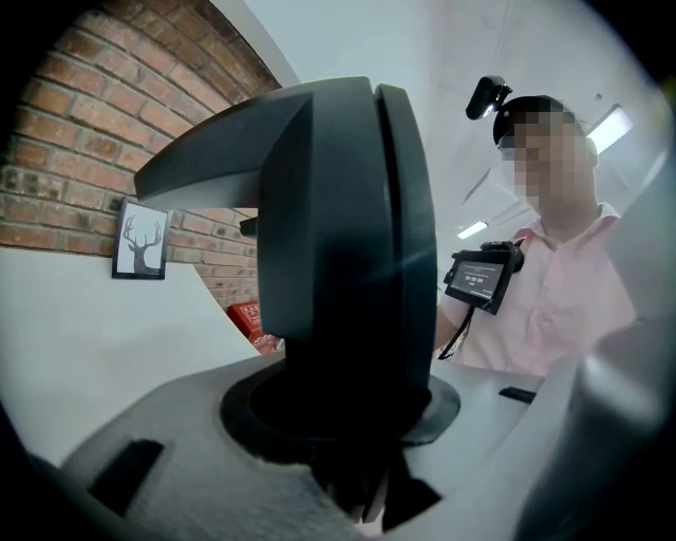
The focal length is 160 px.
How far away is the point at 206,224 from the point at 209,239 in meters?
0.061

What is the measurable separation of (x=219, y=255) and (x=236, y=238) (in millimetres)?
98

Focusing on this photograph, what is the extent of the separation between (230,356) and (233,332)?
0.251 ft

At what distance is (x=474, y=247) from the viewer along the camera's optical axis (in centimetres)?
285.4

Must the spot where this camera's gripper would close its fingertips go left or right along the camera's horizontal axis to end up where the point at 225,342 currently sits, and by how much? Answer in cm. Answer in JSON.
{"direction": "left", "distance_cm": 28.0}

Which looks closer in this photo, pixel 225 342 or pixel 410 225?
pixel 410 225

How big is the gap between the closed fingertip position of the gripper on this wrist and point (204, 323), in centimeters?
41.2

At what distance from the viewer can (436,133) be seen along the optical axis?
4.838 ft

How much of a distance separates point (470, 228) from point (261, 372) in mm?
3865

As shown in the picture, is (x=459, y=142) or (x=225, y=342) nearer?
(x=225, y=342)

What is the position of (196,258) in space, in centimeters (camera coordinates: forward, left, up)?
(47.1, 52.2, 3.8)

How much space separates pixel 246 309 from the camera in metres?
0.783

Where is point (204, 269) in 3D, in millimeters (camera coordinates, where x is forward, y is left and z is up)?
(521, 532, -5)

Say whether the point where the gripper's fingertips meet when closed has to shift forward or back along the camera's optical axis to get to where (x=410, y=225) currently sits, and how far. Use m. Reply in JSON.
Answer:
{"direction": "back", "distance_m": 0.062}

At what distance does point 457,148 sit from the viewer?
58.18 inches

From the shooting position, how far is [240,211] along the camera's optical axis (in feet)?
1.772

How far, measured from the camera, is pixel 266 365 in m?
0.074

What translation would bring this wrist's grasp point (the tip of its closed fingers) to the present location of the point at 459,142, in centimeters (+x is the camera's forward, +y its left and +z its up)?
(127.5, -151.7, 164.9)

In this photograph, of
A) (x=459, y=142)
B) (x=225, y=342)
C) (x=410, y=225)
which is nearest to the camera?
(x=410, y=225)

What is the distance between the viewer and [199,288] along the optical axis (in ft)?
1.295

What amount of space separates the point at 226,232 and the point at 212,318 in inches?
13.55

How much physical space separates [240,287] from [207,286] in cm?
19.3

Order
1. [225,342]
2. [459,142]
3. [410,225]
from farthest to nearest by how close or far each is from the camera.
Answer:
1. [459,142]
2. [225,342]
3. [410,225]

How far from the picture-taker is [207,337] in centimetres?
29.4

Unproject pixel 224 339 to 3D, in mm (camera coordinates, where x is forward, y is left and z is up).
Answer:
(320, 279, -174)

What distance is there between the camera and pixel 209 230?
468 millimetres
